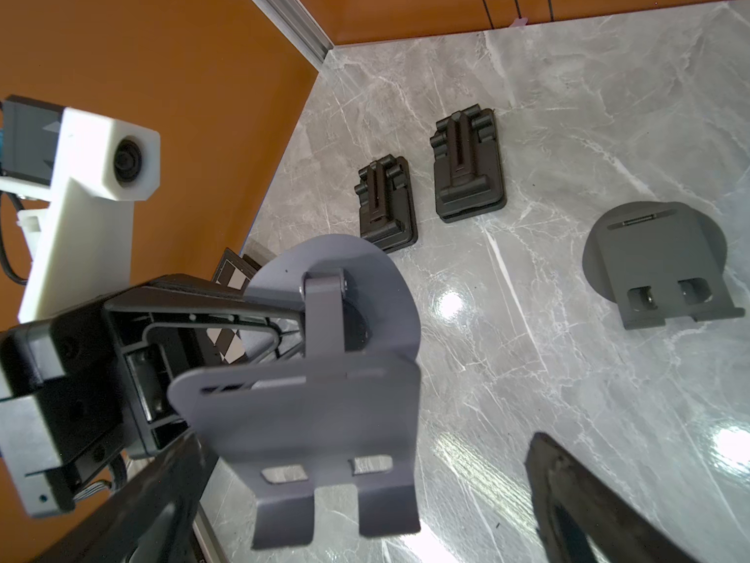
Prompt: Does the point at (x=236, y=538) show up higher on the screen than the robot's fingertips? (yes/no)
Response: no

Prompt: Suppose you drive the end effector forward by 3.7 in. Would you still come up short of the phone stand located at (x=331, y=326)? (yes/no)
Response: no

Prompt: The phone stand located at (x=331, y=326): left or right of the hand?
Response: left

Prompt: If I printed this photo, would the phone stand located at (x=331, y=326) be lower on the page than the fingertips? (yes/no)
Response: no

